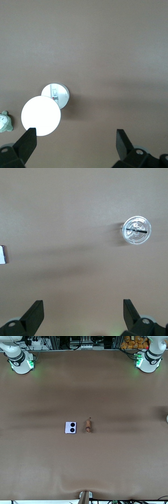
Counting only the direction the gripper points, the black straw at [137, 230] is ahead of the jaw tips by 11.9 in.
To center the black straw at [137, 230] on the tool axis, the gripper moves 6.5 in right and 3.9 in up.
